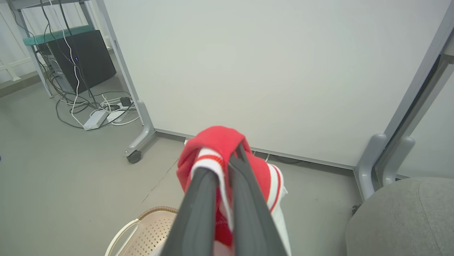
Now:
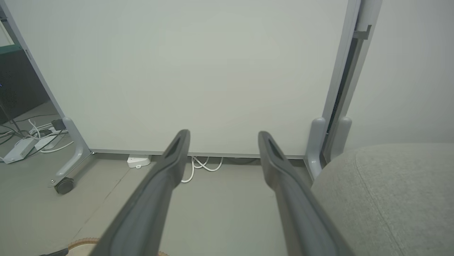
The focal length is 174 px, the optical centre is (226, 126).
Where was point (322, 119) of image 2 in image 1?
[384, 136]
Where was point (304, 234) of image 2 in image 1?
on the gripper
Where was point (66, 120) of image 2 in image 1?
[139, 102]
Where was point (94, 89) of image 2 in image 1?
[167, 80]
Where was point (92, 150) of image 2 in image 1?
[155, 129]
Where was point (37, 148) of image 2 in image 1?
[108, 120]
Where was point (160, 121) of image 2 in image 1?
[219, 114]
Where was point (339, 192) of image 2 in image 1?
[398, 216]
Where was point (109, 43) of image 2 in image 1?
[188, 43]
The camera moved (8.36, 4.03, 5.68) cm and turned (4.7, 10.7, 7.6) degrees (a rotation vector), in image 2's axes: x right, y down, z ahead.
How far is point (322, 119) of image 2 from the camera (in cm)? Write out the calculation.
In image 1: (384, 136)
Lens distortion: too large to triangulate
Depth by eye ≈ 55.6 cm
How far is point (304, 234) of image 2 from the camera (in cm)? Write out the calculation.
In image 1: it moves with the camera, so can't triangulate
Depth by eye ≈ 5.4 cm
